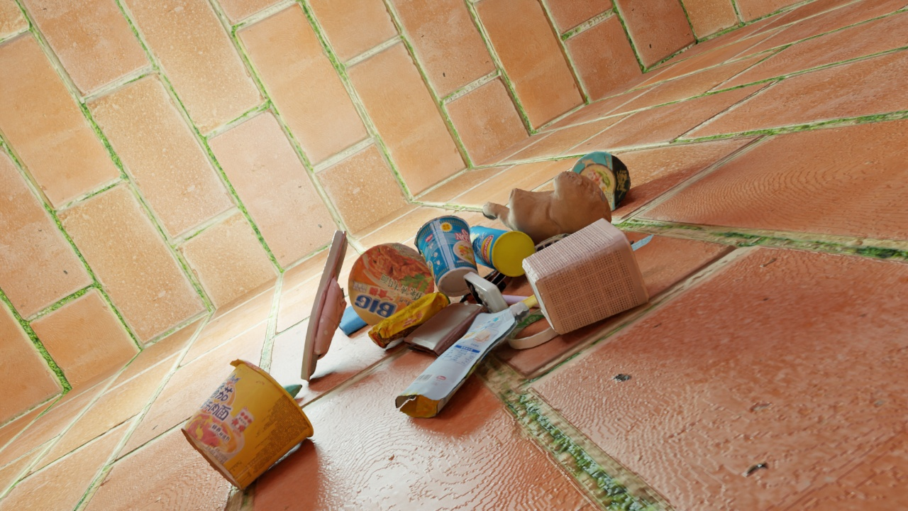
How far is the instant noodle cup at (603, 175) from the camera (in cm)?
120.5
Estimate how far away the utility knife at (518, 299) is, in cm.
82.9
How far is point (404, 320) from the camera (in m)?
1.02
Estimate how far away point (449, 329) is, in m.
0.93
